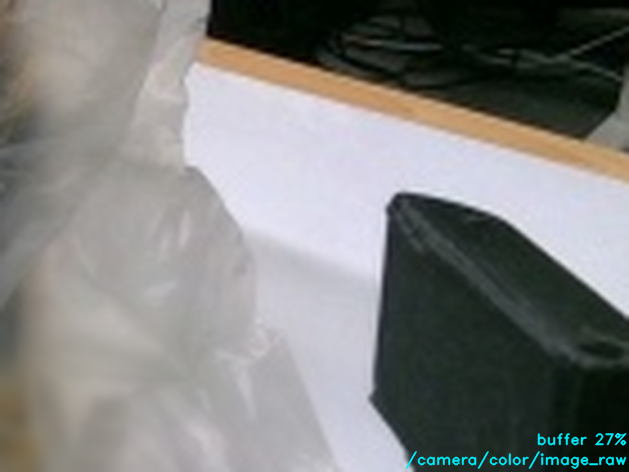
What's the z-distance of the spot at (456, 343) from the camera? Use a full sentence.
The depth of the spot at (456, 343) is 0.091 meters.
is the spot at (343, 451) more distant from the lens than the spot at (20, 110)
Yep
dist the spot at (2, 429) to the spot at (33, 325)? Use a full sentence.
The 3D distance between the spot at (2, 429) and the spot at (33, 325) comes to 0.025 meters.
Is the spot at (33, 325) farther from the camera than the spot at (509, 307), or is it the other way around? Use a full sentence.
Looking at the spot at (33, 325) and the spot at (509, 307), the one further back is the spot at (33, 325).
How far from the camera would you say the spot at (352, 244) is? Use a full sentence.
In this image, the depth of the spot at (352, 244) is roughly 0.426 meters.
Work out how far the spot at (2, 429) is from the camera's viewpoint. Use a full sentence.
The spot at (2, 429) lies at roughly 0.216 meters from the camera.
